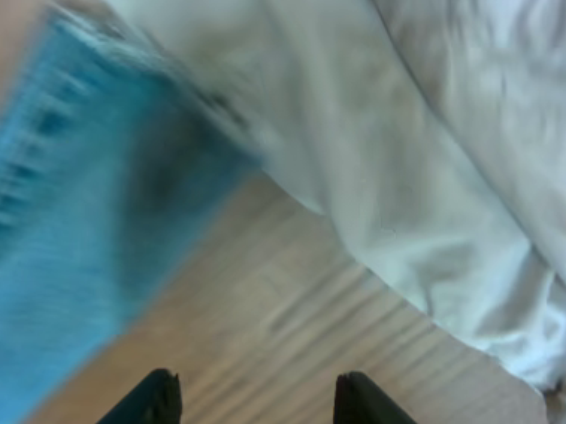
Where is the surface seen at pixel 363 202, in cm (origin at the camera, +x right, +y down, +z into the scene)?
(2.6, -0.3, 16.0)

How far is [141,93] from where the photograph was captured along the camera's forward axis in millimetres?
149

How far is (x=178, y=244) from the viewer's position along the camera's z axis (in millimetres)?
174

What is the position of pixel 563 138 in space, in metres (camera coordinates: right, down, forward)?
(0.081, -0.021, 0.144)

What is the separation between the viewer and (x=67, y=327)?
0.186m

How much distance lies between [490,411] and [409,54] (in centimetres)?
17.8

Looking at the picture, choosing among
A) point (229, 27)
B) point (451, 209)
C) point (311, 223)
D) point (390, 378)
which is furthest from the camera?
point (390, 378)

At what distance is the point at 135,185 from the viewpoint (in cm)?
16.2

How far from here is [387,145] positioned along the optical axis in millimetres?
148

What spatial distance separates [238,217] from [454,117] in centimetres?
7.8

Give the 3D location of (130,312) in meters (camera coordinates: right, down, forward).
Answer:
(-0.060, 0.039, 0.186)

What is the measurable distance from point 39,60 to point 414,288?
0.146 m

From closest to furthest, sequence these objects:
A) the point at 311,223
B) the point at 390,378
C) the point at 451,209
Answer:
the point at 451,209 < the point at 311,223 < the point at 390,378

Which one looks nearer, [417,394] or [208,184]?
[208,184]

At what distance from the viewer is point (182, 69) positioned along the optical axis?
0.484ft

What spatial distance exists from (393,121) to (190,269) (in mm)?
90

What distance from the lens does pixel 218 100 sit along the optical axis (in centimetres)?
15.3

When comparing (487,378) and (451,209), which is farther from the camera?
(487,378)

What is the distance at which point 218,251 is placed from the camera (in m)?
0.178

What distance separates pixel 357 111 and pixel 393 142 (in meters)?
0.015

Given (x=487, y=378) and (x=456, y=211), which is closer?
(x=456, y=211)

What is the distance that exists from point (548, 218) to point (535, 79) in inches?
1.62

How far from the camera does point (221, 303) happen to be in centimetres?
18.8
